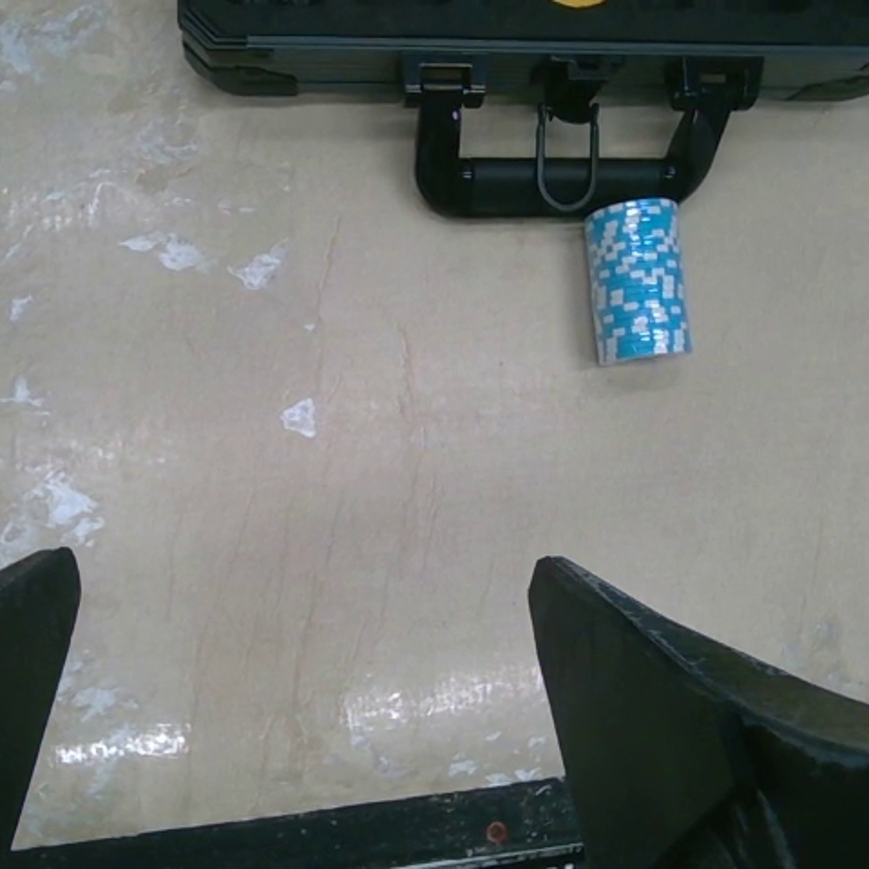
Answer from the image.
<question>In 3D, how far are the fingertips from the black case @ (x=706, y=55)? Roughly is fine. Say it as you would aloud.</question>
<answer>Three hundred six millimetres.</answer>
